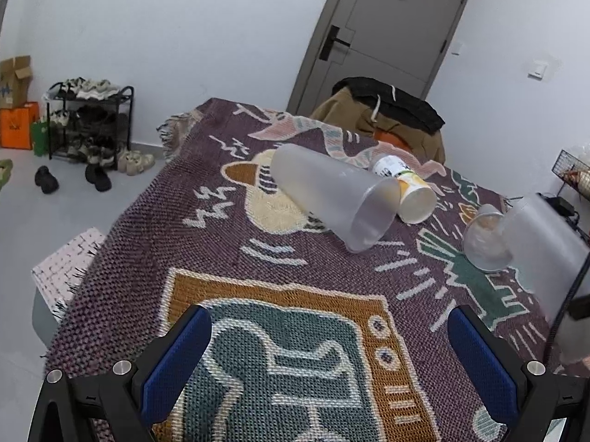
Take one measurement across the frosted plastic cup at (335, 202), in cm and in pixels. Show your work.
Real size ~ 14.6 cm
Opposite edges: (275, 181), (392, 222)
Apparent size = sqrt((392 - 275)**2 + (222 - 181)**2) = 124 px
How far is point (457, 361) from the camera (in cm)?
21.2
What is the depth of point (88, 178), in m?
1.209
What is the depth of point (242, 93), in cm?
156.1
